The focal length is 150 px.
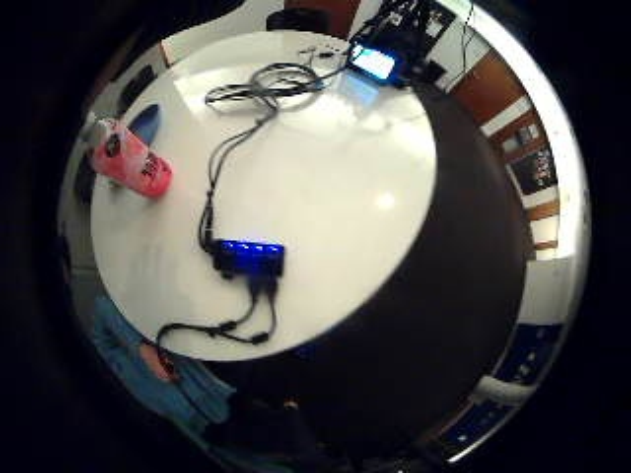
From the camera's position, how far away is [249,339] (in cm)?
15.3

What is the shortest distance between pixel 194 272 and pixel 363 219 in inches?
10.03

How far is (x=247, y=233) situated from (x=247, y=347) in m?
0.158

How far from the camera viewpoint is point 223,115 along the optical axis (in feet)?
0.728

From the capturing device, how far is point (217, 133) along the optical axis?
21.2cm

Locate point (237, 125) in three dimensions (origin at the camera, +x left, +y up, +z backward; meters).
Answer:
(0.156, 0.194, -0.221)

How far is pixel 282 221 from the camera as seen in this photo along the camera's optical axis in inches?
7.78

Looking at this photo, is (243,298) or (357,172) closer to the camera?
(243,298)

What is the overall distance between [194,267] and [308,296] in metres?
0.163

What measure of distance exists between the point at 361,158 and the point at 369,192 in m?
0.065

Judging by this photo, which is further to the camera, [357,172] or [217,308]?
[357,172]

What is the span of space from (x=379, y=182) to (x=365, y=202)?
0.160 ft

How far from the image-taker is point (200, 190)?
0.185m

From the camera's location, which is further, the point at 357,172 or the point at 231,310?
the point at 357,172

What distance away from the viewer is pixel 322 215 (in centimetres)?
20.7

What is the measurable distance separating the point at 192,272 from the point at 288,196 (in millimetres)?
177

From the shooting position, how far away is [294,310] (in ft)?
0.567

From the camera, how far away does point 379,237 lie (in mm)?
211

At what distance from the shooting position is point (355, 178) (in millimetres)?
229

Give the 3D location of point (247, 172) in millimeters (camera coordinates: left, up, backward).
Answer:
(111, 85, -205)

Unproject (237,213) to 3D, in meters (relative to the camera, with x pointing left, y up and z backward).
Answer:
(0.115, 0.019, -0.190)
